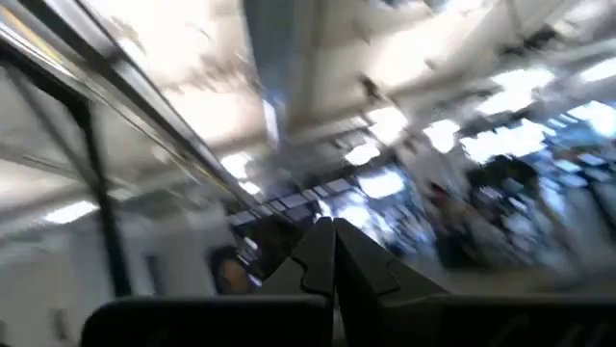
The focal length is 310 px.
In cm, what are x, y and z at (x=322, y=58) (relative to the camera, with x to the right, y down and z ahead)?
(15.4, -104.4, 279.4)

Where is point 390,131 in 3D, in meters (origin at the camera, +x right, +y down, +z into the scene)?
(1.169, -0.598, 4.314)

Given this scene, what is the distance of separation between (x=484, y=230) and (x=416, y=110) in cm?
171.8

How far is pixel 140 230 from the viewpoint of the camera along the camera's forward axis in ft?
12.192

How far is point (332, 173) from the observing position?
455.2 centimetres

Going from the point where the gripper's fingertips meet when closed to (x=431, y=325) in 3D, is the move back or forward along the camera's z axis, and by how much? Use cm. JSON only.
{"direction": "back", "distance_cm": 6.9}

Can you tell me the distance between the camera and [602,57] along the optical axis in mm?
3482

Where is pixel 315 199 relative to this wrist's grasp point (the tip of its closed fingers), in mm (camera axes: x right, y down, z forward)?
(126, 328, 4390)

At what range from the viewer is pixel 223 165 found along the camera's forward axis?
335.9 centimetres

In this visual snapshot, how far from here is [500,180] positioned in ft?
12.690

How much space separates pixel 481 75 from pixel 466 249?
82.59 inches

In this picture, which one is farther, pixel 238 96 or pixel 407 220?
pixel 407 220

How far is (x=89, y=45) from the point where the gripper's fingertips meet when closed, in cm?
146.5

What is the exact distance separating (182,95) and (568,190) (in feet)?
14.112

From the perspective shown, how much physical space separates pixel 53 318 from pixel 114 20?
3026 mm

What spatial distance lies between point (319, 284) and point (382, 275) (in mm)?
14

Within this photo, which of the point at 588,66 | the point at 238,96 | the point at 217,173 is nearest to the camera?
the point at 238,96

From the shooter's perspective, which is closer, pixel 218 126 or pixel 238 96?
pixel 238 96

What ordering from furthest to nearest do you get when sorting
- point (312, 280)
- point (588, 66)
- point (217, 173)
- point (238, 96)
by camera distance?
1. point (588, 66)
2. point (217, 173)
3. point (238, 96)
4. point (312, 280)

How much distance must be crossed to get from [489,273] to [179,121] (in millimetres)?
3737

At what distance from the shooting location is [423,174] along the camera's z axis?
418.7 cm

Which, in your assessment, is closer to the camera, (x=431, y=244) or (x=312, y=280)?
(x=312, y=280)

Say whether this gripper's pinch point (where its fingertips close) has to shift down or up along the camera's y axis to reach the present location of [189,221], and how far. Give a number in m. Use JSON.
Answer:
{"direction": "down", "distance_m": 0.561}

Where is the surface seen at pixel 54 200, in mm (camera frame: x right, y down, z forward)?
(-2736, 273, 3366)

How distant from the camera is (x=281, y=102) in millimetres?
2881

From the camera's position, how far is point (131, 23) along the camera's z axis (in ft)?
6.044

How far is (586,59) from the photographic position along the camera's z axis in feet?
11.378
